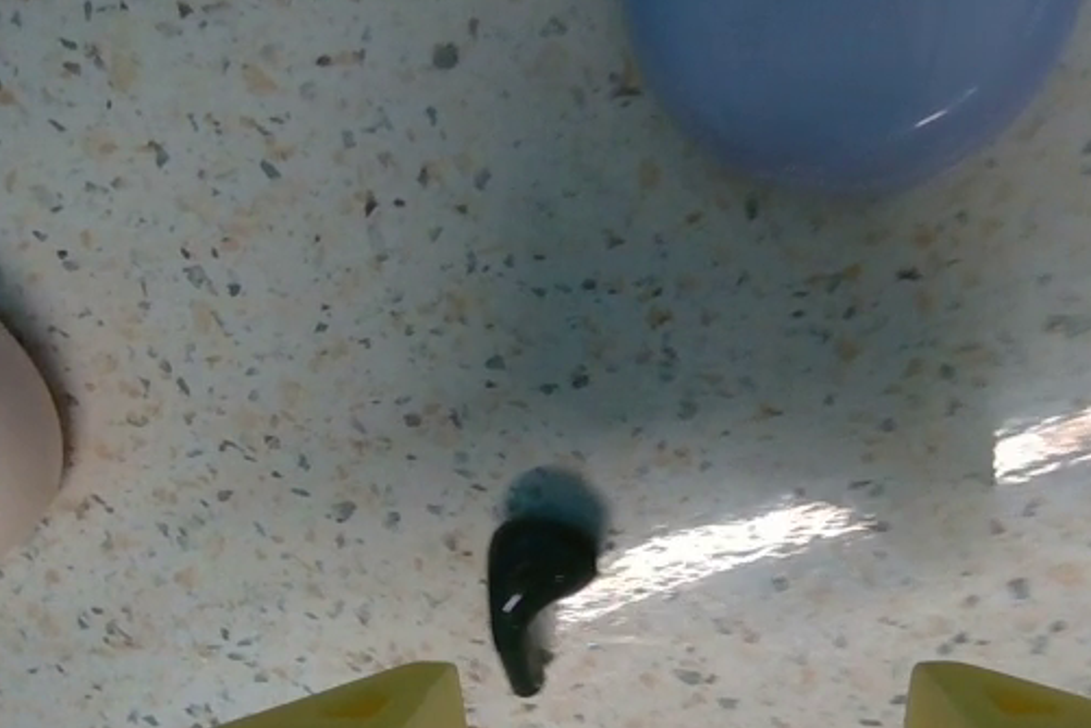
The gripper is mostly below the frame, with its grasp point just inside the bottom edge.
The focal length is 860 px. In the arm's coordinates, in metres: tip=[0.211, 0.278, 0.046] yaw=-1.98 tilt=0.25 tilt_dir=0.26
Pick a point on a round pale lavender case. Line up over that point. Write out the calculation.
Round pale lavender case: pixel (846, 20)
Spot straight below the gripper: (720, 559)
Gap right in the picture ≈ 0.015 m
Gap up in the picture ≈ 0.071 m
Picture right, in the arm's axes = (cos(yaw), sin(yaw)) = (cos(-1.98), sin(-1.98)) = (-0.398, -0.917)
Picture up, in the arm's axes = (-sin(yaw), cos(yaw)) = (0.917, -0.398)
Move = gap right × picture right + gap up × picture up = 0.015 × (-0.398, -0.917) + 0.071 × (0.917, -0.398) = (0.059, -0.042) m
Goal = tip + move = (0.211, 0.278) + (0.059, -0.042) = (0.270, 0.236) m
Length of the move = √(0.059² + (-0.042)²) = 0.072 m
Lined up before the move (within 0.02 m)? 0.072 ≥ 0.02, so no
